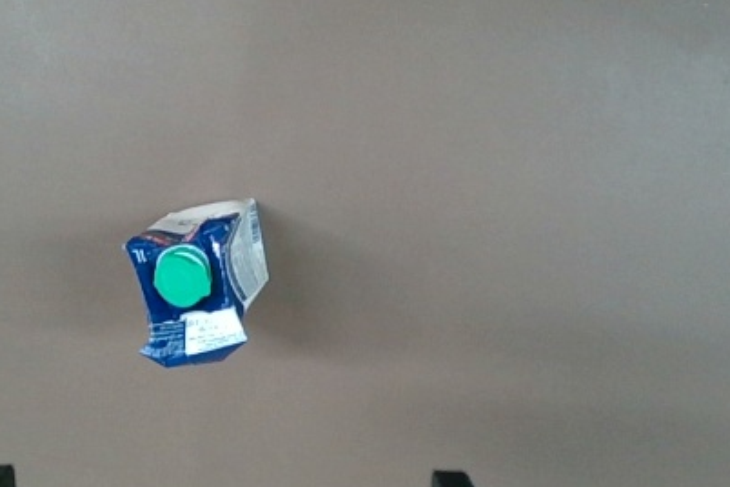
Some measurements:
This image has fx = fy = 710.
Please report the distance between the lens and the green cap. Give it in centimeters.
Approximately 40.8 cm.
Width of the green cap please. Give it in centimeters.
Approximately 3.3 cm.
